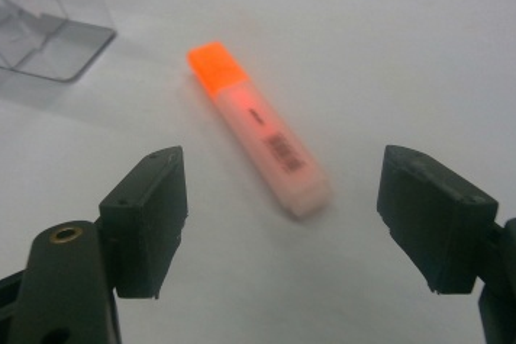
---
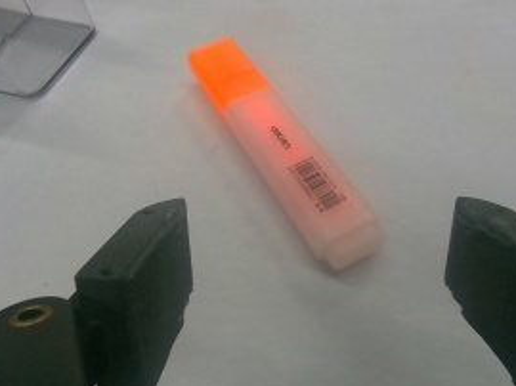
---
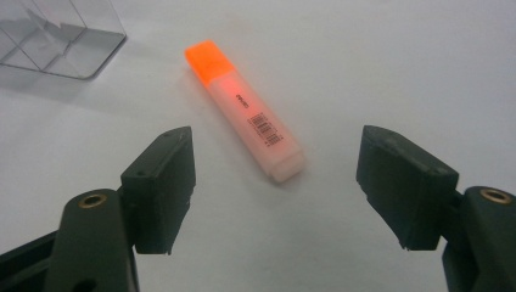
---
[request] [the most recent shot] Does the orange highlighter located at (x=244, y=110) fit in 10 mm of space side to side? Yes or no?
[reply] No.
